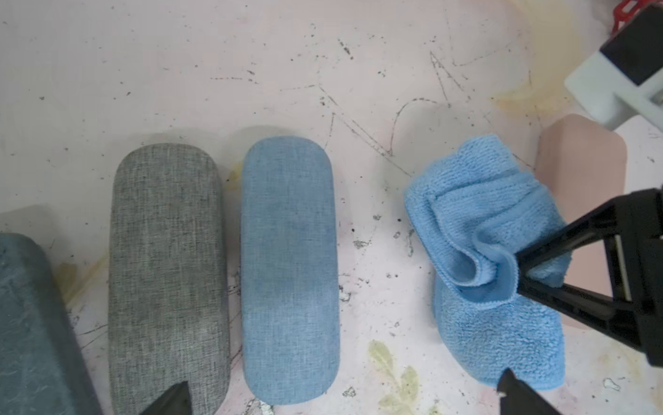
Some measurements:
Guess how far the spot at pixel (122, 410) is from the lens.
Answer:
173 mm
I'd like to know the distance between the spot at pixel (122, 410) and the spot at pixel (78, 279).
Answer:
85 mm
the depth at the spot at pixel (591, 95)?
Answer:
152 mm
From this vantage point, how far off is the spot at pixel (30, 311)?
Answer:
177 mm
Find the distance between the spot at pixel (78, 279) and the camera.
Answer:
210 mm
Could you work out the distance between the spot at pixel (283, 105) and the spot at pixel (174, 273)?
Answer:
139 mm
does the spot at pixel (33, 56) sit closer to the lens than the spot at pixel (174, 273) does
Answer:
No
